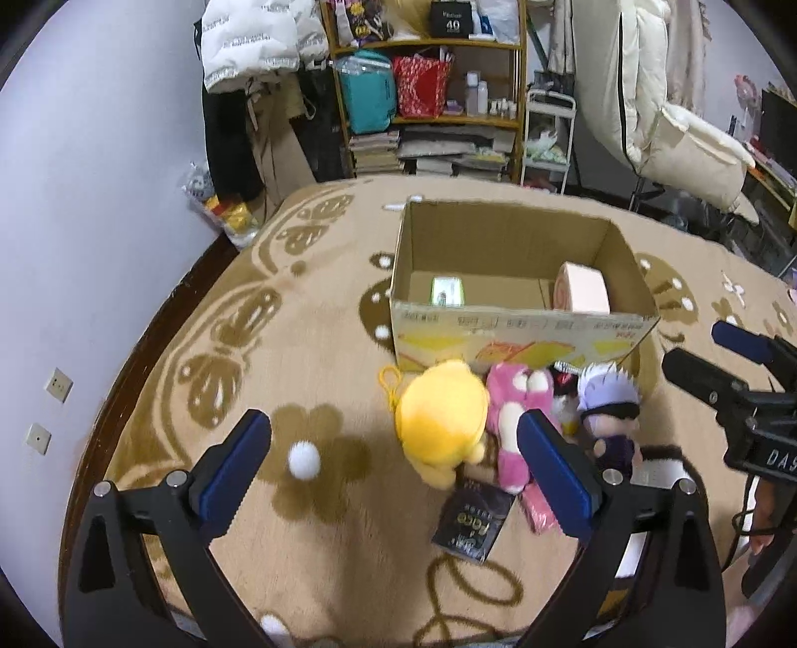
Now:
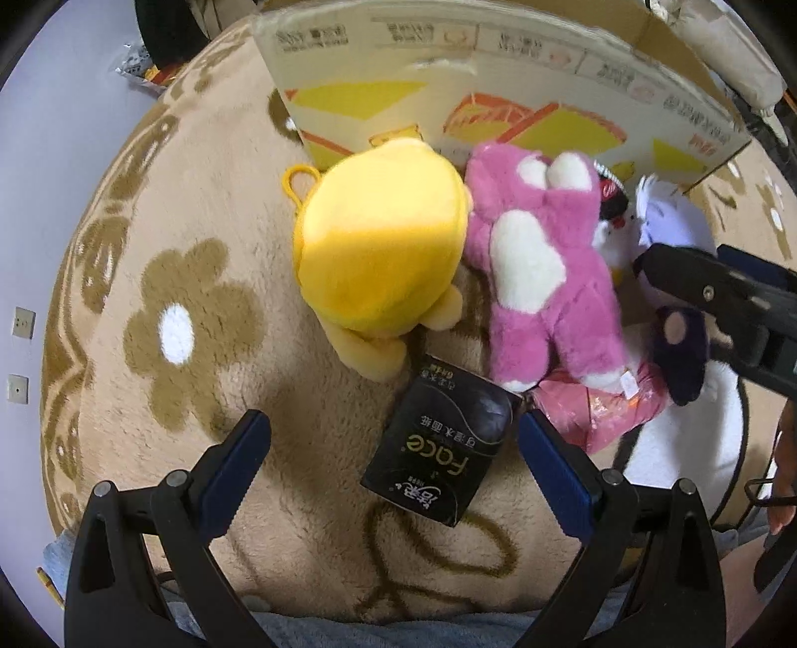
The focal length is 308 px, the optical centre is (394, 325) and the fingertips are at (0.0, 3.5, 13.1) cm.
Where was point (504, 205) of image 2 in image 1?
[505, 400]
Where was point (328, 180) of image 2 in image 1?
[415, 385]
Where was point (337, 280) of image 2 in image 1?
[423, 439]
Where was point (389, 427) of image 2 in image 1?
[446, 512]
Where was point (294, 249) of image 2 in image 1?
[395, 421]
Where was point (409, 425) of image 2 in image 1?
[458, 509]
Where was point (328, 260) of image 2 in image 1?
[418, 430]
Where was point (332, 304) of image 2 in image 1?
[418, 451]
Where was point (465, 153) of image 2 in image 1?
[486, 367]
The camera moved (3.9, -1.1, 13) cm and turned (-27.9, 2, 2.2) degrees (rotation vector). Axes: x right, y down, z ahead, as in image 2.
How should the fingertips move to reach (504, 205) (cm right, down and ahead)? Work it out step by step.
Same point in image 1: (505, 400)
Lens distortion: too large to triangulate
Depth ≈ 11.8 cm
Right of the camera ≈ 4.7 cm
Down from the camera ≈ -5.1 cm
From the fingertips = (right, down, depth) - fingertips = (4.7, -5.1, 11.8) - (0.0, 3.5, 13.1) = (4.7, -8.6, -1.3) cm
Between the fingers? no
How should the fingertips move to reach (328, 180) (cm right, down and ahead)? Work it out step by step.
Same point in image 1: (415, 385)
Lens distortion: too large to triangulate
Depth ≈ 12.8 cm
Right of the camera ≈ -3.0 cm
Down from the camera ≈ -6.6 cm
From the fingertips = (right, down, depth) - fingertips = (-3.0, -6.6, 12.8) - (0.0, 3.5, 13.1) = (-3.0, -10.1, -0.3) cm
Between the fingers? no
